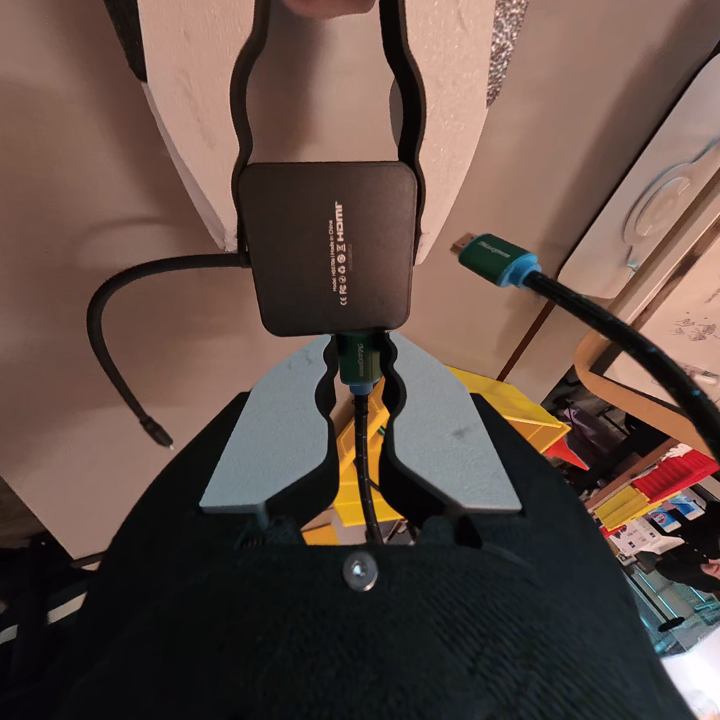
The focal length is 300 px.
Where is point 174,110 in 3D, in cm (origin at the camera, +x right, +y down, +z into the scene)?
(-5.2, -6.9, 8.4)

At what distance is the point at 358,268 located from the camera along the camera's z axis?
115mm

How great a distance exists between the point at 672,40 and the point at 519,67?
0.144 m

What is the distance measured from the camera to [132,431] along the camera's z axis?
0.960 feet

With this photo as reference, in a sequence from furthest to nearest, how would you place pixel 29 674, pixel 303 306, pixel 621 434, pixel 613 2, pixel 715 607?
pixel 715 607, pixel 621 434, pixel 29 674, pixel 613 2, pixel 303 306

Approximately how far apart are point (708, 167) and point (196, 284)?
537 millimetres

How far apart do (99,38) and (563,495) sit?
0.258 m

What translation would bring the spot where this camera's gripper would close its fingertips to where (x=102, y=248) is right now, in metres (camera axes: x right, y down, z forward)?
(-0.165, -0.064, 0.049)

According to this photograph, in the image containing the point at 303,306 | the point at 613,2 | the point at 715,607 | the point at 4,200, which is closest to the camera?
the point at 303,306

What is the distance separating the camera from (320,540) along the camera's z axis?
59.1 cm

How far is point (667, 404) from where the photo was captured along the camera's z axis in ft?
0.970

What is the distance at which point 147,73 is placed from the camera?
0.079 meters

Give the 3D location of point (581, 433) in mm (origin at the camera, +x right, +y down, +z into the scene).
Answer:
(1716, 571, 2341)

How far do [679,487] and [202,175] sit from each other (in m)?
1.988

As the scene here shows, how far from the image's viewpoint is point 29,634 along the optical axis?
641 millimetres

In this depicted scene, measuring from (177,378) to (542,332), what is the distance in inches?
18.25

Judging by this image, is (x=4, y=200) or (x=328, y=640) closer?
(x=328, y=640)

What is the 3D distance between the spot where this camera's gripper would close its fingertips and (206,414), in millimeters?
240

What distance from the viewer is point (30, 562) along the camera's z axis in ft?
2.438

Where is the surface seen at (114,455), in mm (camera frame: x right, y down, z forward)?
(-246, 95, 303)

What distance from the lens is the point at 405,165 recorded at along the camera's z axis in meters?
0.101

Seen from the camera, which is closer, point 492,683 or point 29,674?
point 492,683

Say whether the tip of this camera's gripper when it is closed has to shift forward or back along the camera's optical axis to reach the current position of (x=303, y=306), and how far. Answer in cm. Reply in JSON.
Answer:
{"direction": "back", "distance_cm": 2.5}

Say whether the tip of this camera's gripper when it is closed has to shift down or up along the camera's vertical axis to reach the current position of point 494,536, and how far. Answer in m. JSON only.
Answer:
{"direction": "down", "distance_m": 0.042}

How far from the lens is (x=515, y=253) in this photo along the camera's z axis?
121 mm

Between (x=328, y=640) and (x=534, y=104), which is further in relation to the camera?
(x=534, y=104)

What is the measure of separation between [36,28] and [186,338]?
6.91 inches
